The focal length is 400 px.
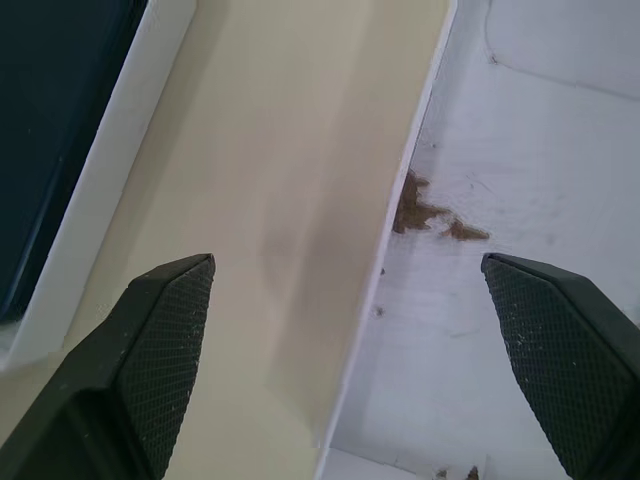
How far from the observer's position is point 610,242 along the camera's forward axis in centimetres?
13.6

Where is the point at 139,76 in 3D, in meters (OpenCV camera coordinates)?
(-0.058, -0.055, 0.130)

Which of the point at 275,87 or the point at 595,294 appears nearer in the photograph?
the point at 595,294

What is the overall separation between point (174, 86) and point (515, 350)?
139 mm

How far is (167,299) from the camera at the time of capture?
0.074 meters

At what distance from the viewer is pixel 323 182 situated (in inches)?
5.62

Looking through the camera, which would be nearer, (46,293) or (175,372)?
(175,372)

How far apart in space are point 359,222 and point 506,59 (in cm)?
8.1

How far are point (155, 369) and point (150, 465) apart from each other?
0.60 inches

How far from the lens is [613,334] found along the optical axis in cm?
6.3

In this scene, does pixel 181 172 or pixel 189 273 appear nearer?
pixel 189 273

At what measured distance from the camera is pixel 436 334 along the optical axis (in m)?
0.139

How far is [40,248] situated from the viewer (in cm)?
12.9

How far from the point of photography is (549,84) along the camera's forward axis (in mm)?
143

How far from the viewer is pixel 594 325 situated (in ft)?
0.213

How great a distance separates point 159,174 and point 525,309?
0.125 metres

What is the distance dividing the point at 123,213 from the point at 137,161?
20mm

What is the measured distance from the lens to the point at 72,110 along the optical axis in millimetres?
129

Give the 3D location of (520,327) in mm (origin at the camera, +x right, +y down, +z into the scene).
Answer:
(45, 19, 85)

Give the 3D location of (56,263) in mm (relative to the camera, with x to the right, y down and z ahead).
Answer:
(-83, 8, 125)

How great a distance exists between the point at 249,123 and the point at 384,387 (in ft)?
0.350
